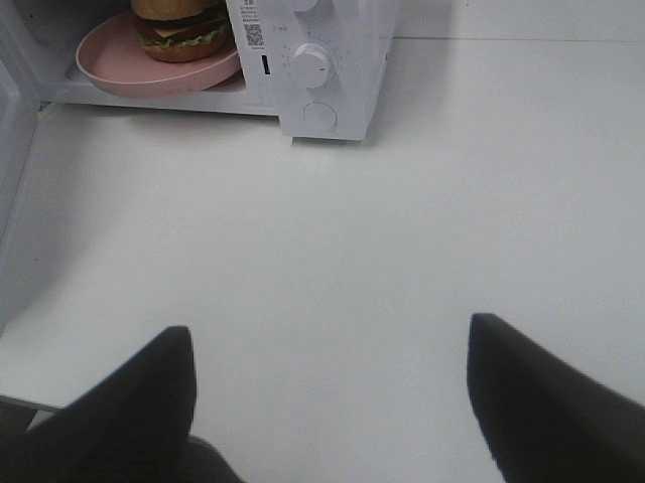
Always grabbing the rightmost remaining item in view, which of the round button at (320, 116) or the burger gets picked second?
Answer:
The burger.
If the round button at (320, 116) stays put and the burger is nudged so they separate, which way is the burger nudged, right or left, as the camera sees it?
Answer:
Left.
